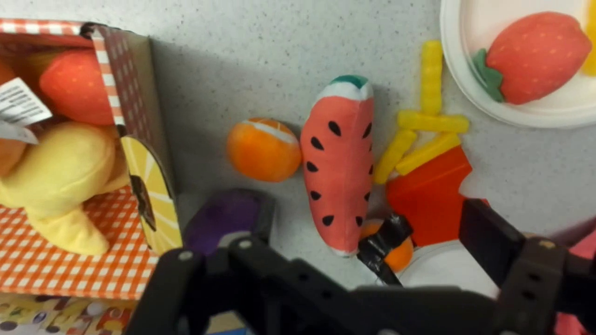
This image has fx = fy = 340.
The strawberry seen at (540, 56): more than 0.4 metres from the lens or not?
Options: No | Yes
Answer:
No
camera to the seeded watermelon seen at (339, 163) distance pls
Options: 0.235 metres | 0.090 metres | 0.146 metres
Answer:
0.235 metres
From where the camera sits, does the spot at pixel (419, 261) lie nearer than the spot at pixel (55, 155)?
Options: Yes | No
Answer:
No
Distance of the orange seen at (265, 150) from camera < 0.1 metres?
Options: Yes | No
Answer:
No
distance camera the spot at pixel (29, 52)
Options: 0.210 metres | 0.396 metres
Answer:
0.210 metres
